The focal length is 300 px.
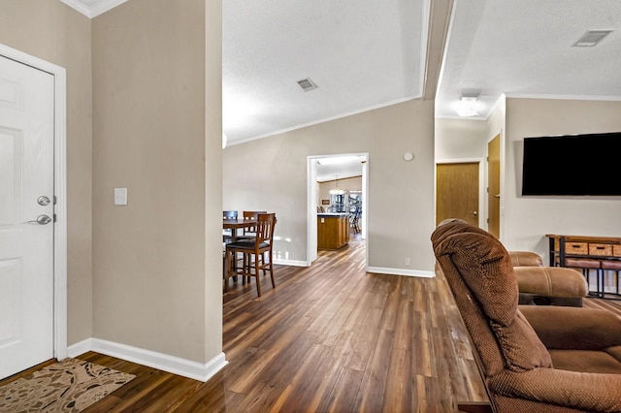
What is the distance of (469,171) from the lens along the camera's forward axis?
5.54 m

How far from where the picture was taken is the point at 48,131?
204cm

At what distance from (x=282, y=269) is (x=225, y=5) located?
3.84 metres

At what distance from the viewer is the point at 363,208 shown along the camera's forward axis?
11.8m

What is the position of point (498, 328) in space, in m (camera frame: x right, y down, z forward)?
(0.65, 0.42, 1.03)

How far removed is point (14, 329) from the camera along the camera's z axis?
1.89 meters

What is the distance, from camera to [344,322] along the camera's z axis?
9.27 feet

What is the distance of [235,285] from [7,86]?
3.02 m

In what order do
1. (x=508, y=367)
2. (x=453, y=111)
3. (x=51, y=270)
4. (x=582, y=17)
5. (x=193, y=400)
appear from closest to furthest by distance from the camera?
(x=508, y=367)
(x=193, y=400)
(x=51, y=270)
(x=582, y=17)
(x=453, y=111)

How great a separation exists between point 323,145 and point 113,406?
173 inches

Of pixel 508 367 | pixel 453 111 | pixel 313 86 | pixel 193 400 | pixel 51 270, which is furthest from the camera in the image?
pixel 453 111

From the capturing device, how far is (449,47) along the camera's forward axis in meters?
3.05

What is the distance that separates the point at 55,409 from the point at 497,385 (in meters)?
2.13

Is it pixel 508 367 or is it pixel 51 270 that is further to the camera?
pixel 51 270

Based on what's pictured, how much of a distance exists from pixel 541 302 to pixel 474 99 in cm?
333

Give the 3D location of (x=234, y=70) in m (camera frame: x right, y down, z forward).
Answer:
(-0.86, -1.54, 3.37)

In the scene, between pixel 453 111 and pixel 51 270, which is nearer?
pixel 51 270

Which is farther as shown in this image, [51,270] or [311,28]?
[311,28]

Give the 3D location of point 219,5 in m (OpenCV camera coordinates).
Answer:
(-0.61, -1.35, 2.00)

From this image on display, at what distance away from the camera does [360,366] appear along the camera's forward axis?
6.68ft

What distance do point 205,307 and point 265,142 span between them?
420 cm

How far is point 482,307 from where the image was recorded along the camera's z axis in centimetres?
105

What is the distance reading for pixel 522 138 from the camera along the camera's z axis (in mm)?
4039
